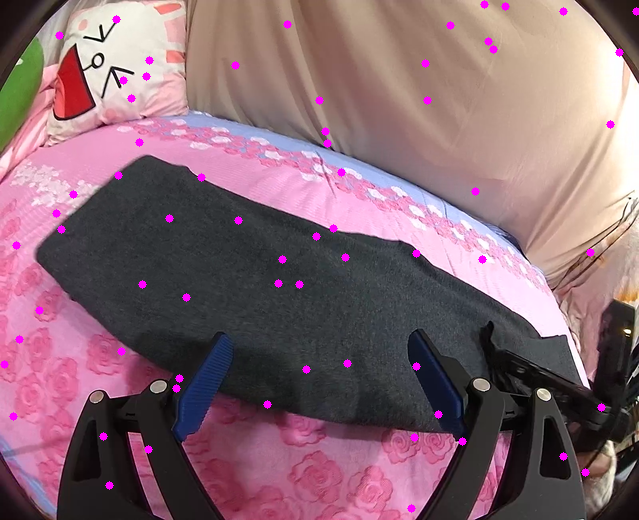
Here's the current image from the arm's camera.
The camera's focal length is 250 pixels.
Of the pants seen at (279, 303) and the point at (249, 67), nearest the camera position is the pants seen at (279, 303).
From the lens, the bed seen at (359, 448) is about five inches away.
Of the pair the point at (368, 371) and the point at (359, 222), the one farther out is the point at (359, 222).
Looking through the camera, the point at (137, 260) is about six inches away.
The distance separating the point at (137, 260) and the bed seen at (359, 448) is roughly eight inches.
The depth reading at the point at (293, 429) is five inches.
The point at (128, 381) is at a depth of four inches.
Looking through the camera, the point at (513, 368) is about seven inches away.
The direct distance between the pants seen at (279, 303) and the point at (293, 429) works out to three inches.
